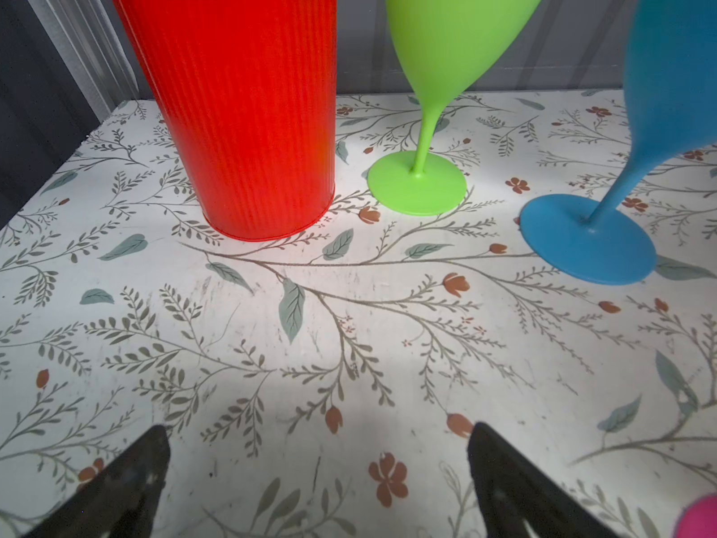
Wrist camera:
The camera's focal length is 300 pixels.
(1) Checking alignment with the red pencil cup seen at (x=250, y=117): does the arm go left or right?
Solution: left
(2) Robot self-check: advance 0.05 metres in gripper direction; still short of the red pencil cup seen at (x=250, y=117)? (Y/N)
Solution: Y
